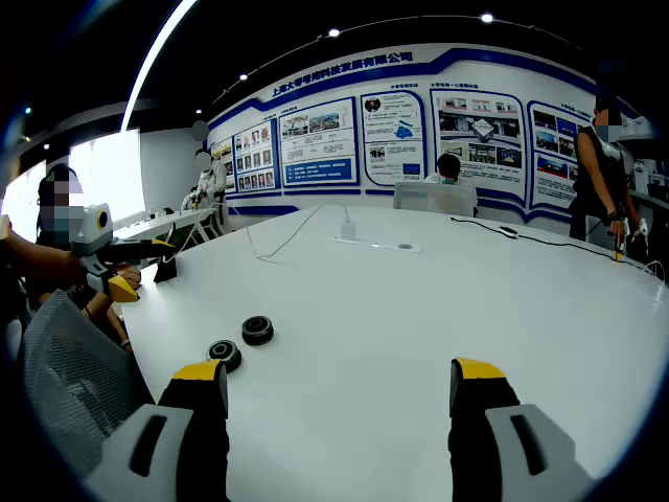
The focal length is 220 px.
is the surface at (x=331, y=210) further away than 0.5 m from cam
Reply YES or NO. YES
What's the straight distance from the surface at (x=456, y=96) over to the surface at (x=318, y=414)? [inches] 95.9 in
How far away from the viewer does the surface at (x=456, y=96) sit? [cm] 147.7 cm
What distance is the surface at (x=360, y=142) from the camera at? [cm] 218.7 cm
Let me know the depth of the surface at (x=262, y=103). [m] 2.515 m
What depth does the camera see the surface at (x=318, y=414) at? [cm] 16.7 cm
